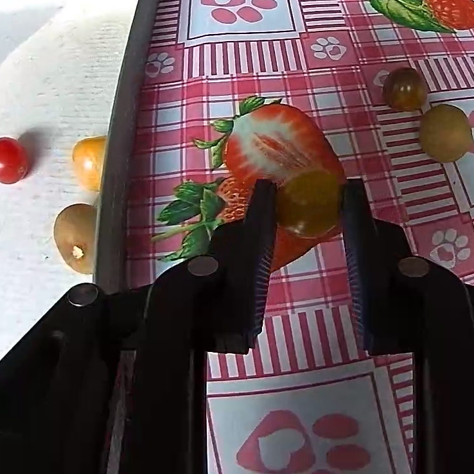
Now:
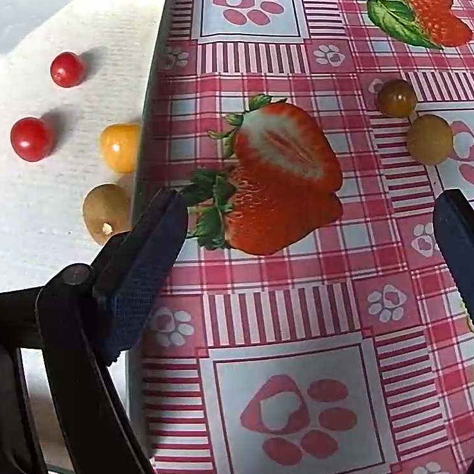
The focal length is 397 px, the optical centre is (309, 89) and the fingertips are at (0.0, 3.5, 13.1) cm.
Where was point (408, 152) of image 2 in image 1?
[422, 149]
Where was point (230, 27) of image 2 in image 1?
[218, 27]
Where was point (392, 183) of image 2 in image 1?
[404, 186]
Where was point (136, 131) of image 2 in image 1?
[104, 145]
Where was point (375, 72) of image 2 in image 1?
[380, 62]
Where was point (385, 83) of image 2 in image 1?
[391, 73]
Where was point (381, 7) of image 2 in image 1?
out of view
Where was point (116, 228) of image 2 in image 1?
[86, 252]
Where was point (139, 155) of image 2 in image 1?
[104, 171]
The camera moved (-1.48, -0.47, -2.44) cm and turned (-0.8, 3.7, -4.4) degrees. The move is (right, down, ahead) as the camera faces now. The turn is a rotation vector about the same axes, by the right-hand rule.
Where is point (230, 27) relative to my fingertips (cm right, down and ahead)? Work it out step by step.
Same point in image 1: (218, 27)
Lens distortion: small
Without the rotation = (218, 27) rotated by (0.8, -3.7, 4.4) degrees = (196, 12)
Shift in x = 196 - 230 = -34 px
Pixels from centre = 196 - 309 = -113 px
Depth = (focal length × move right - pixels from centre × move ahead) / shift = (397 × (-1.48) - (-113) × (-2.44)) / (-34) = (-587.56 - 275.72) / (-34) = -863.28 / (-34) = 25.4 cm
Right of the camera = (x - centre x) × depth / focal length = (230 - 309) × 25.4 / 397 = -5.1 cm
Down from the camera = (y - centre y) × depth / focal length = (27 - 89) × 25.4 / 397 = -4.0 cm
From the fingertips = (right, down, depth) - fingertips = (-5.1, -4.0, 25.4) - (0.0, 3.5, 13.1) = (-5.1, -7.5, 12.3) cm
Would closing now pinch that exact spot? no
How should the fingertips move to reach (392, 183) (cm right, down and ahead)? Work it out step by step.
Same point in image 1: (404, 186)
Lens distortion: small
Without the rotation = (404, 186) rotated by (0.8, -3.7, 4.4) degrees = (370, 185)
Shift in x = 370 - 392 = -22 px
Pixels from centre = 370 - 309 = 61 px
Depth = (focal length × move right - pixels from centre × move ahead) / shift = (397 × (-1.48) - 61 × (-2.44)) / (-22) = (-587.56 - (-148.84)) / (-22) = -438.72 / (-22) = 19.9 cm
Right of the camera ≈ 4.3 cm
Down from the camera ≈ 4.9 cm
From the fingertips = (right, down, depth) - fingertips = (4.3, 4.9, 19.9) - (0.0, 3.5, 13.1) = (4.3, 1.4, 6.8) cm
Would closing now pinch that exact spot? no
